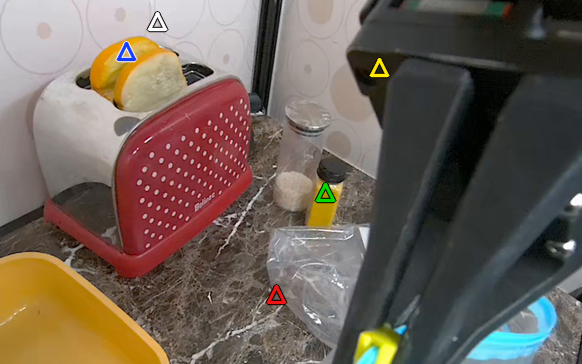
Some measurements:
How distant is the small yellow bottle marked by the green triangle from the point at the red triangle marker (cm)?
16.0cm.

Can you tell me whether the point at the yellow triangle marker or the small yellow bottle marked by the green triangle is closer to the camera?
The point at the yellow triangle marker.

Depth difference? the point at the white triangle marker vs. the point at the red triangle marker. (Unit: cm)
12.9cm.

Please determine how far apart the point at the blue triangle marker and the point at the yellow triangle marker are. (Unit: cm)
45.0cm.

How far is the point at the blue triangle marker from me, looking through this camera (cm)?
50.4cm.

